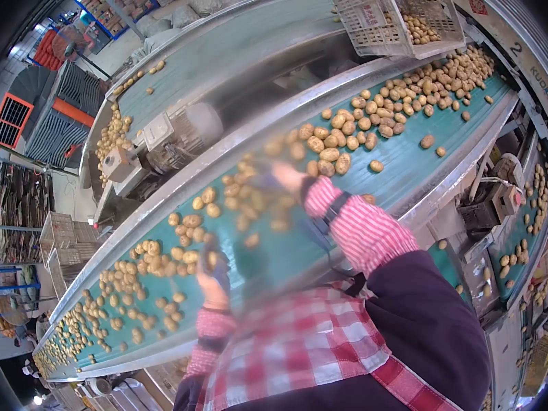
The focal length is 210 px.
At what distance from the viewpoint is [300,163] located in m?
0.570

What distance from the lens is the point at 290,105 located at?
551 millimetres

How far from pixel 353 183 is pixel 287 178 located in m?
0.250

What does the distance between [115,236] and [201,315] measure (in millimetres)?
482

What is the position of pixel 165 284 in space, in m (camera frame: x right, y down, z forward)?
(-0.349, 0.252, 0.583)

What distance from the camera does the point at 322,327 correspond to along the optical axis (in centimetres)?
21.6

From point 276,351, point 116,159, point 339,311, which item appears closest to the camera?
point 276,351

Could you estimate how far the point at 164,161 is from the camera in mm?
544

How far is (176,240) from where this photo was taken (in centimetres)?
59.0

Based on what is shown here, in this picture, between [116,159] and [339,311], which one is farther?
[116,159]

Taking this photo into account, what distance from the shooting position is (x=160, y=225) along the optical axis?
61.3 centimetres

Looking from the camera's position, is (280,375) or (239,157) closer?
(280,375)

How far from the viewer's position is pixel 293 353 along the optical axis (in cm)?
19.3

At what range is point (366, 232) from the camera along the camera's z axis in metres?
0.317

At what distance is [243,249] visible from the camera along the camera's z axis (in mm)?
578

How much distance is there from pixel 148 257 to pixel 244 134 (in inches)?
19.17

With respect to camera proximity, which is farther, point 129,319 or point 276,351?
point 129,319

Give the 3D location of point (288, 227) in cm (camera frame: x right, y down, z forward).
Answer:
(3.8, 5.8, 54.6)

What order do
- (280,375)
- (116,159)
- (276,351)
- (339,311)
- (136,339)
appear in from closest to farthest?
(280,375) < (276,351) < (339,311) < (116,159) < (136,339)

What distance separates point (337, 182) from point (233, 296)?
44.8cm

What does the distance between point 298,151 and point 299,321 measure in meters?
0.444

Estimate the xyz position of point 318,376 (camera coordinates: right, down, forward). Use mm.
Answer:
(44, 167, 153)

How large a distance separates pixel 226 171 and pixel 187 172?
116 mm
